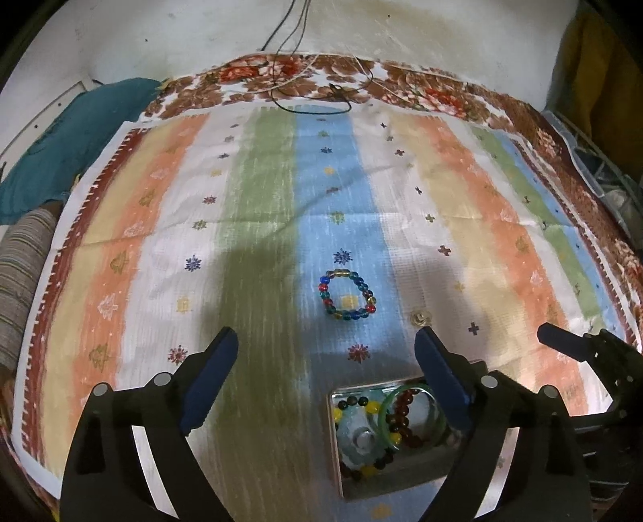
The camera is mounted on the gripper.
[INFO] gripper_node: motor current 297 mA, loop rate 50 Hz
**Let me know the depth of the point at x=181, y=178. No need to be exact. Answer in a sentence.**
The z-distance from the camera to the point at x=181, y=178 is 36 centimeters.

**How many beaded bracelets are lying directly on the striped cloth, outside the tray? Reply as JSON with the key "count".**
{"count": 1}

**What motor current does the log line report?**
The log line reports a motor current of 297 mA.

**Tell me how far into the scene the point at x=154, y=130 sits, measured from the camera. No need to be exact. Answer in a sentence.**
The camera's distance to the point at x=154, y=130 comes out to 46 centimeters.

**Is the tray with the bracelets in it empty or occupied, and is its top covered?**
Occupied, with an open top

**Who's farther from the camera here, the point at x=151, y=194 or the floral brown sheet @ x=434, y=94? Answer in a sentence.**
Between the floral brown sheet @ x=434, y=94 and the point at x=151, y=194, the one that lies farther from the camera is the floral brown sheet @ x=434, y=94.

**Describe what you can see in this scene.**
A cloth with wide pastel stripes and small star and flower shapes is spread over a brown floral fabric. A colourful beaded bracelet lies near the middle, and a clear tray holding more bracelets sits nearer the camera. Dark gripper jaws reach in from the bottom corners, and there are pillows on the left and cables at the top.

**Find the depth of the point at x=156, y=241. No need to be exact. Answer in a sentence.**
The depth of the point at x=156, y=241 is 29 centimeters.

